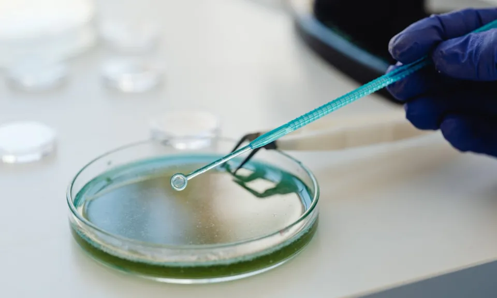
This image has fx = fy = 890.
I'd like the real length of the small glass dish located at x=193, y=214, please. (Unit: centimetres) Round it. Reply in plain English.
The length of the small glass dish located at x=193, y=214 is about 9 cm.

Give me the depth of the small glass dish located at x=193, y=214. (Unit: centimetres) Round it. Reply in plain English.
The camera sees the small glass dish located at x=193, y=214 at a depth of 33 cm.

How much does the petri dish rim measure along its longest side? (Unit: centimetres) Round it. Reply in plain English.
The true length of the petri dish rim, not its pixel size, is 9 cm.

